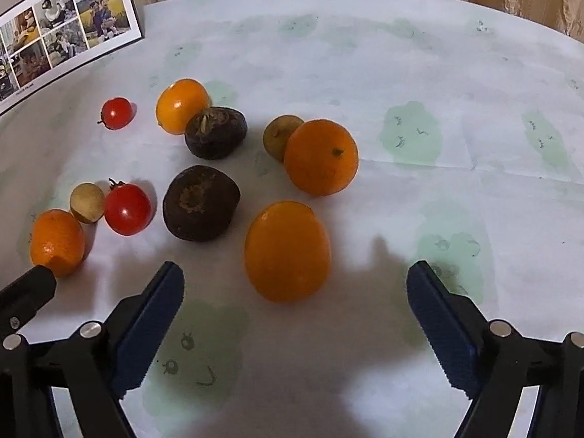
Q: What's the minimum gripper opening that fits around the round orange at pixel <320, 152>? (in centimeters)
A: 3.8 cm
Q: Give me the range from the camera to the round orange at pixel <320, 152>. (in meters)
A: 0.152 m
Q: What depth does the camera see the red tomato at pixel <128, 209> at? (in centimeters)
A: 15.3 cm
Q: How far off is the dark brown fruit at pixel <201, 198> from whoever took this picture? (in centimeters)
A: 15.1 cm
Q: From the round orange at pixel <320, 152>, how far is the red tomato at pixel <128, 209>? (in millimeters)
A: 107 mm
